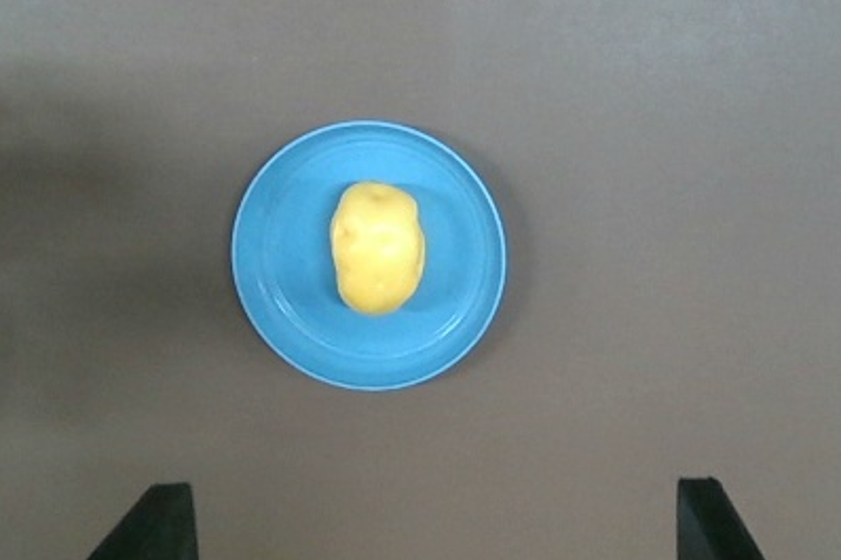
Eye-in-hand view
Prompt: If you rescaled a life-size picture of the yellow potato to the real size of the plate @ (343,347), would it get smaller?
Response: No

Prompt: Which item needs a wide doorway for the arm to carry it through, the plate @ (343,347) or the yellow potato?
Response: The plate

